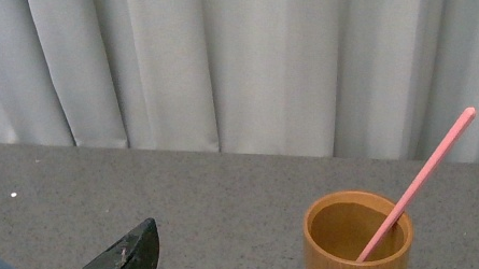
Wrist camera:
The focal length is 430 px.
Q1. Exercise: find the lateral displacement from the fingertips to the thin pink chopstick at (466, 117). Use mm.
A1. My estimate is 112mm to the right.

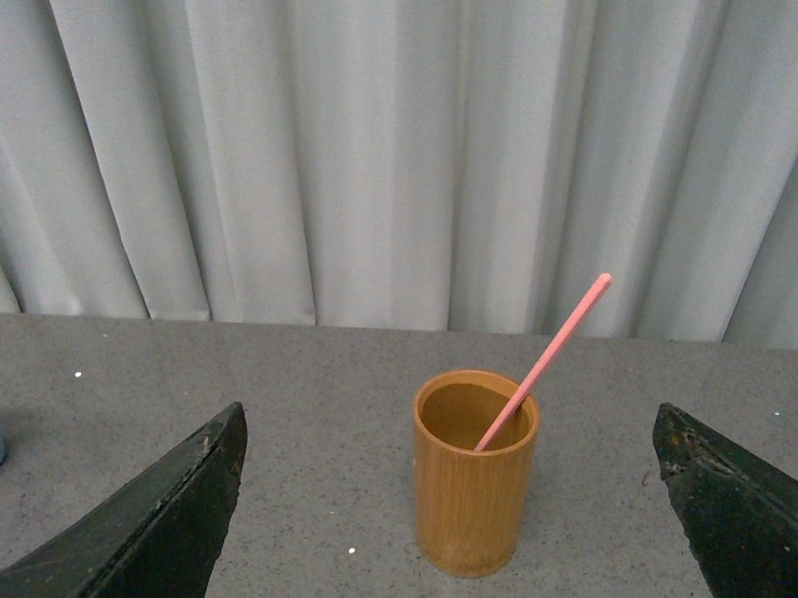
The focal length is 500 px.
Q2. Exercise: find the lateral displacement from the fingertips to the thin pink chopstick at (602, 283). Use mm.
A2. My estimate is 112mm to the right.

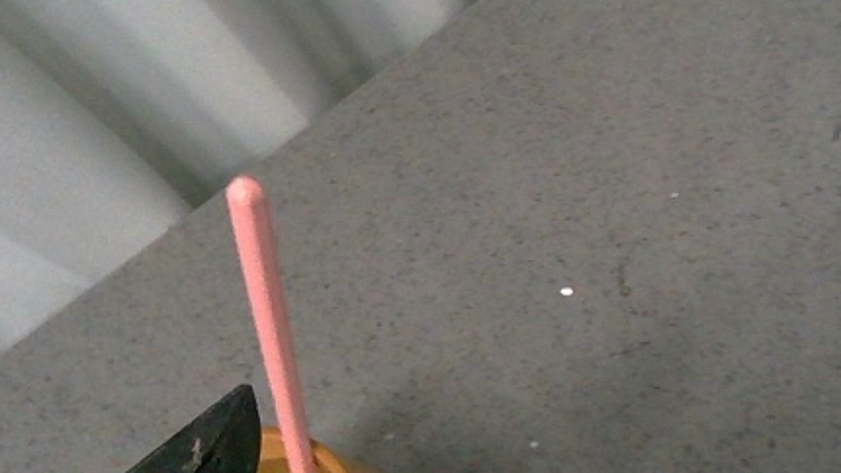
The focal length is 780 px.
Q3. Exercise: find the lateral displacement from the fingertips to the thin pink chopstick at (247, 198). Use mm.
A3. My estimate is 63mm to the left.

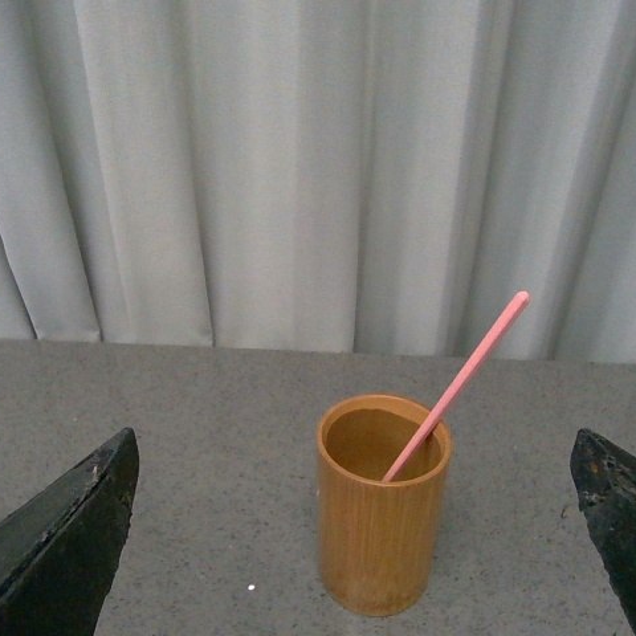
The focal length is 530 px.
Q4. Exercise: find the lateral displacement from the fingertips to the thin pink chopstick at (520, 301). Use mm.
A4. My estimate is 113mm to the right.

